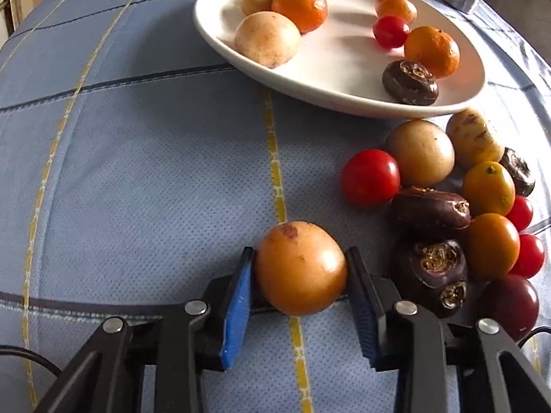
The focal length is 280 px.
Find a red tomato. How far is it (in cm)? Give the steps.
Location: (371, 176)
Edges: (340, 187), (397, 169)
Apparent size = √((397 - 340)² + (187 - 169)²) = 60 px
Physical size ≈ 3.0 cm
Depth = focal length × physical size / apparent size = 280 × 3.0 / 60 = 14.0 cm
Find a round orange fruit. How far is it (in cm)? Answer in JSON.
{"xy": [429, 44], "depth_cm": 17.7}
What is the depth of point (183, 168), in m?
0.15
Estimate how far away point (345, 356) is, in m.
0.11
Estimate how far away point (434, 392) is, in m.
0.04
